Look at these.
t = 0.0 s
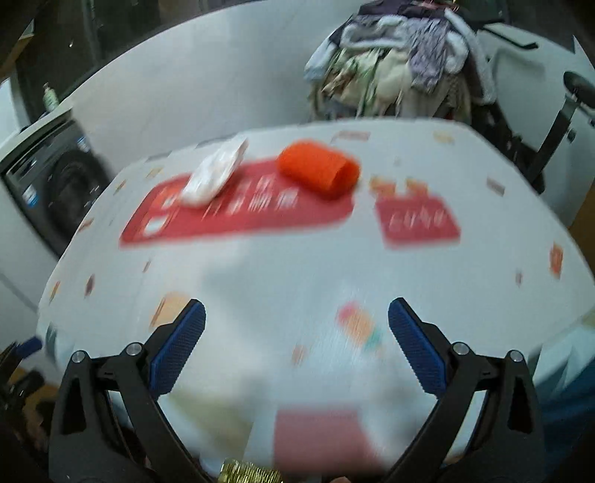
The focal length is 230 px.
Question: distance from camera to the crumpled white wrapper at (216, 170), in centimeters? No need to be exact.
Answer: 32 cm.

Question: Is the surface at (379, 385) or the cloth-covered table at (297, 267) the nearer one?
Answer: The surface at (379, 385).

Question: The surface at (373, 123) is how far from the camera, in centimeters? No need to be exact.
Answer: 45 cm.

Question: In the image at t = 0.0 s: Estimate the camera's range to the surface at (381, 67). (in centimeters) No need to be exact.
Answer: 54 cm.

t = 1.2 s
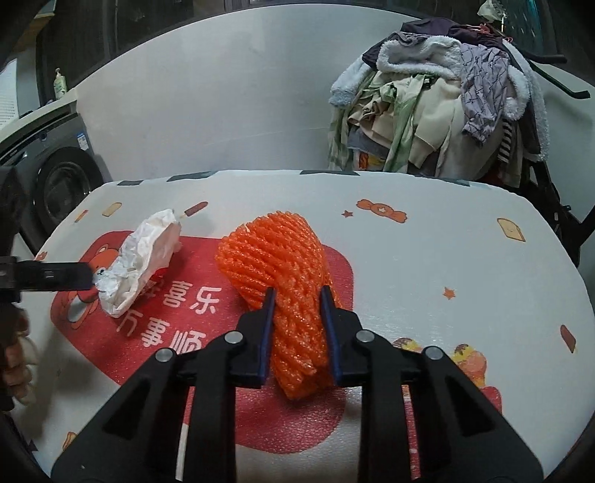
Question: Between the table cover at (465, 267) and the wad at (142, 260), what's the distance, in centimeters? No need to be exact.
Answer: 29 cm.

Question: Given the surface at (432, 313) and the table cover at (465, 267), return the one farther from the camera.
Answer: The table cover at (465, 267).

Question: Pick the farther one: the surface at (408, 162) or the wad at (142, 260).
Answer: The surface at (408, 162).

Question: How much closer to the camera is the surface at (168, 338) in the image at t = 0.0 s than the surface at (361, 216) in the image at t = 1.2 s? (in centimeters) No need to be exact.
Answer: 17 cm.

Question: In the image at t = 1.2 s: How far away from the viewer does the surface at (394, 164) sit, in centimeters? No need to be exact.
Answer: 50 cm.

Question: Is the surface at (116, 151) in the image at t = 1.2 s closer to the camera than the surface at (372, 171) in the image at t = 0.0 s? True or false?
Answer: False.

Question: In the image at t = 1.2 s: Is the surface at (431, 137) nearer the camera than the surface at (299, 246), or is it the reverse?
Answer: The surface at (299, 246).

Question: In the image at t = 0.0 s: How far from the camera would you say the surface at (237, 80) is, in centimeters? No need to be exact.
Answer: 89 cm.

